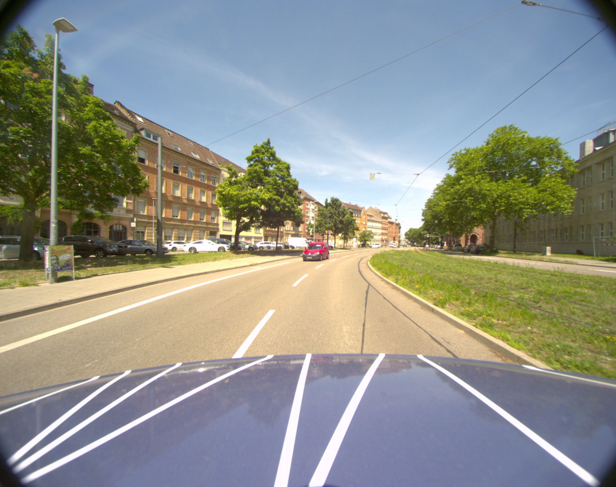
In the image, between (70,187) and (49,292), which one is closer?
(49,292)

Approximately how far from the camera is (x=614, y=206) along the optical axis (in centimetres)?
2324

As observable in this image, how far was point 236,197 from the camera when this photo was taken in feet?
64.4

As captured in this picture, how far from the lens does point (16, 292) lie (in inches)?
255

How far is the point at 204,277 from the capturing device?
10689 millimetres

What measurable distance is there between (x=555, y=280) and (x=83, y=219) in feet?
123

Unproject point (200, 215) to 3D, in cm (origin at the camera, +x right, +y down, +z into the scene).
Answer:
(-1834, -514, 3645)

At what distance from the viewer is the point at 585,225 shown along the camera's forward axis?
27669mm

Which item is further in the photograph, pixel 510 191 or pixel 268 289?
pixel 510 191

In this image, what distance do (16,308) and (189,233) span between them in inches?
1273

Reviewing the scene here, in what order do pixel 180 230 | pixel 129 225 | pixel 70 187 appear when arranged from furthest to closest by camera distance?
pixel 180 230 > pixel 129 225 > pixel 70 187

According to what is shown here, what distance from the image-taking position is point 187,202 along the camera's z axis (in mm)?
34404

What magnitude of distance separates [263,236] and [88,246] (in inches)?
1495

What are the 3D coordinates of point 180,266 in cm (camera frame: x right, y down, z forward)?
(-797, 128, 1334)

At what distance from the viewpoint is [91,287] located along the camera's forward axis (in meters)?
7.37

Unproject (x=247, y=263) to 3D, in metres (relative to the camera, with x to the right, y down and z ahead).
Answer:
(-4.93, 1.37, 17.22)

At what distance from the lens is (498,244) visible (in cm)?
5542

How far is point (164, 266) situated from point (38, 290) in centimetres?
634

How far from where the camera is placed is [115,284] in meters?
8.06

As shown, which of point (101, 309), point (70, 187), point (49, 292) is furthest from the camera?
point (70, 187)

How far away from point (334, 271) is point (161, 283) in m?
8.42

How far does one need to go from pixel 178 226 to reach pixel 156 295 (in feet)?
99.2

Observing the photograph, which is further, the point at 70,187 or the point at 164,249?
the point at 164,249
